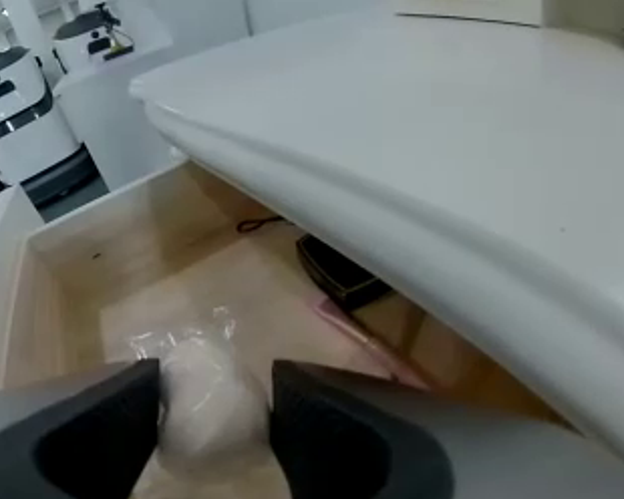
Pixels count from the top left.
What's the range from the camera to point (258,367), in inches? Approximately 7.5 in.
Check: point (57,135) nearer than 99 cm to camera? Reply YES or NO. NO
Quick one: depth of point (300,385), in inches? 3.7 in from the camera.
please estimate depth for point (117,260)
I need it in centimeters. Around 22.6 cm.
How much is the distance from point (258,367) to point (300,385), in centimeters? Somewhere around 10.8 cm.
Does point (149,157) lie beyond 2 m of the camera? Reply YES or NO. NO
